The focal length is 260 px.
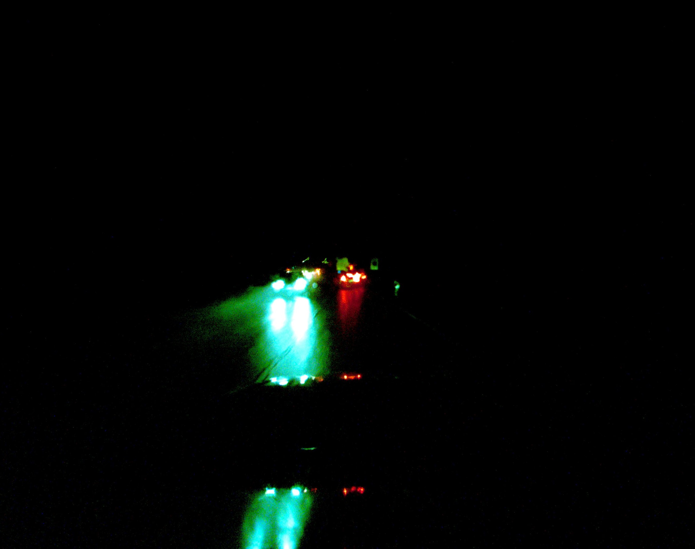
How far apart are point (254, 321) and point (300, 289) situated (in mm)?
11486

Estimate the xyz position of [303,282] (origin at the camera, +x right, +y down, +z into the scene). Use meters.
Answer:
(-3.82, 0.76, 20.43)

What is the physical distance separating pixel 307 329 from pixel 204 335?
8.82 feet

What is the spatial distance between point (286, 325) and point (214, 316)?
4.04 metres

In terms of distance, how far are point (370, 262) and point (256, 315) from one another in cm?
2701

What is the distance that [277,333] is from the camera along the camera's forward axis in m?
6.75

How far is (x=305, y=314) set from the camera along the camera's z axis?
9.72m

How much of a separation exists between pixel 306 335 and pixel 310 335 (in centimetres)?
12

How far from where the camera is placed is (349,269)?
237 feet

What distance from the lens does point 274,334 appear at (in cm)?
666

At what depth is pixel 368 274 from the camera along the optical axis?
36254 millimetres

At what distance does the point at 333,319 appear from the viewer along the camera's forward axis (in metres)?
8.50

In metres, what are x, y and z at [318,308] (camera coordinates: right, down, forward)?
(-1.47, 1.56, 11.48)

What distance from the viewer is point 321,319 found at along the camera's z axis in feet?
28.2

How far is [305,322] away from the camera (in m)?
8.15

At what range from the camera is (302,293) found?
66.0 ft

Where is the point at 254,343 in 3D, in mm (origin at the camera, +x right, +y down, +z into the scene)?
(-2200, 1573, 5870)
